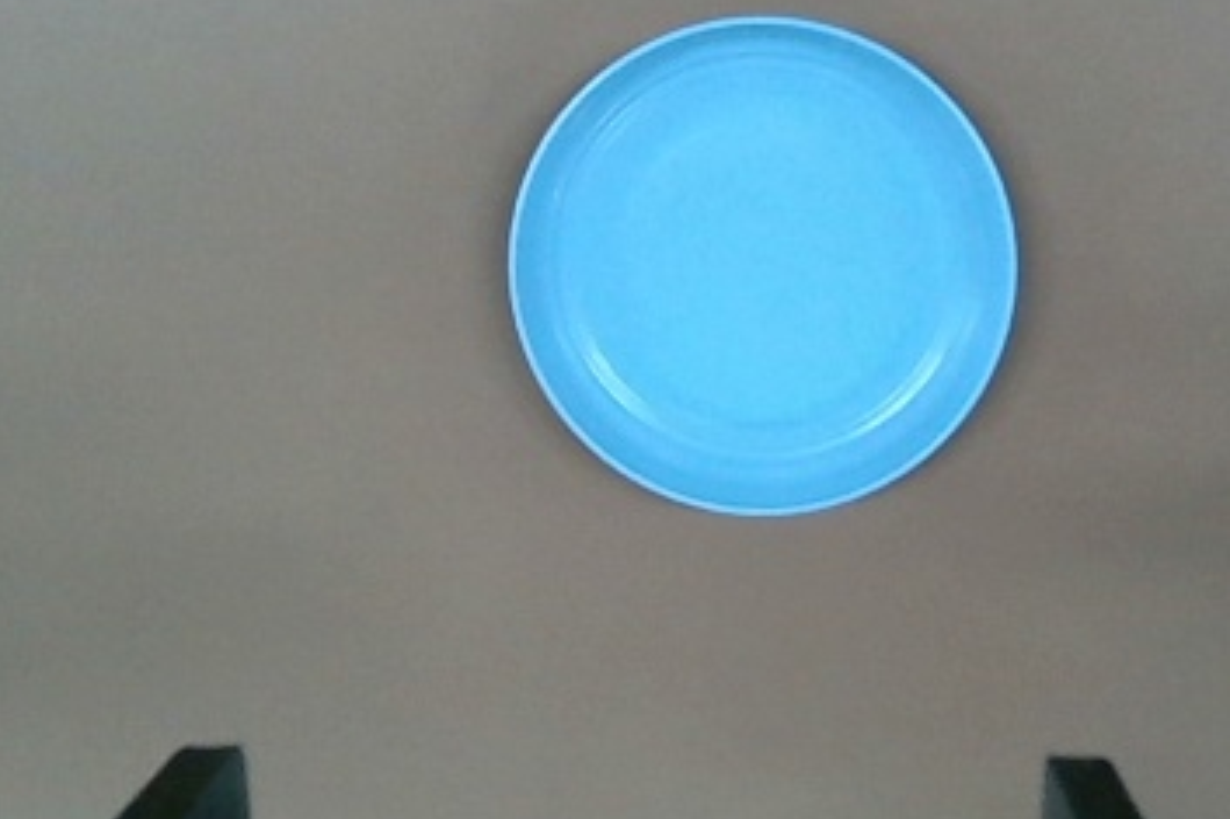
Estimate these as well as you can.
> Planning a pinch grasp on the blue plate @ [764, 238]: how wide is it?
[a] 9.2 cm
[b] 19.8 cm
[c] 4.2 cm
b
